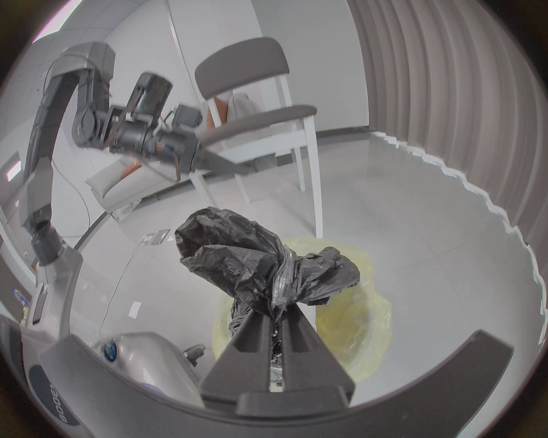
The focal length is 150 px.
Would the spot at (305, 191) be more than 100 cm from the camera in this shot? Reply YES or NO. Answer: NO
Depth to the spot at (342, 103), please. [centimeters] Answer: 141.1 cm
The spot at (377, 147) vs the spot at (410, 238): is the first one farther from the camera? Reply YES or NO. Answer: YES
